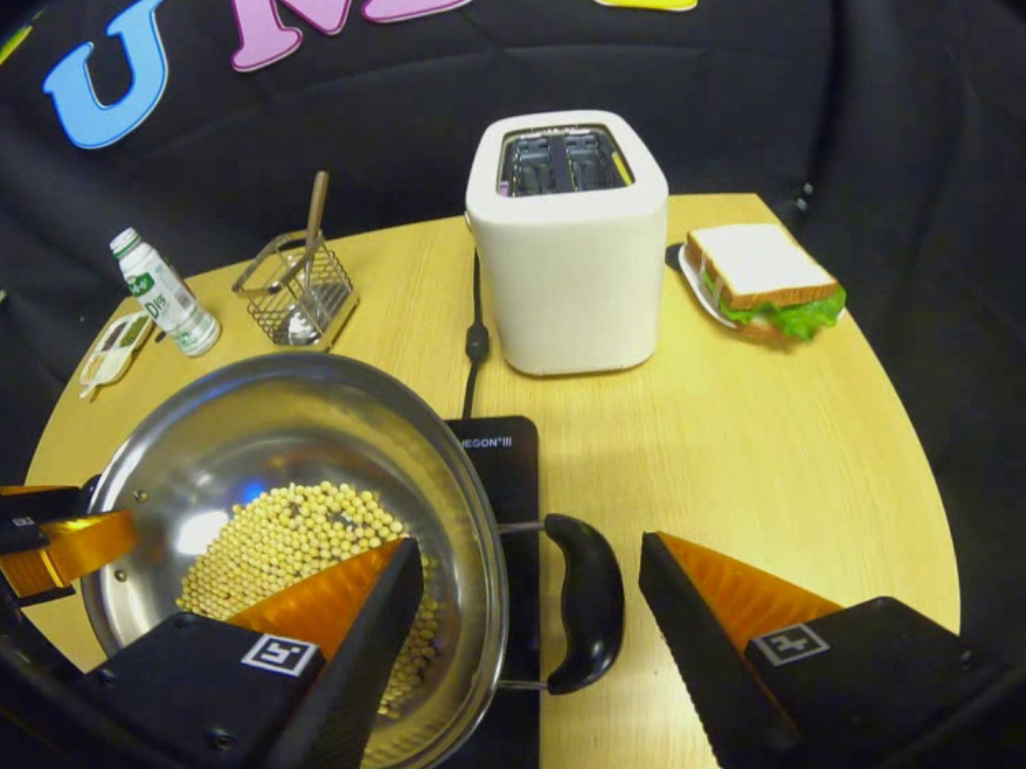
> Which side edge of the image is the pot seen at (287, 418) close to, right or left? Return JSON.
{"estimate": "left"}
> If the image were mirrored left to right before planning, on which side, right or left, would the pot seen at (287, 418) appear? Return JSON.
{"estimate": "right"}
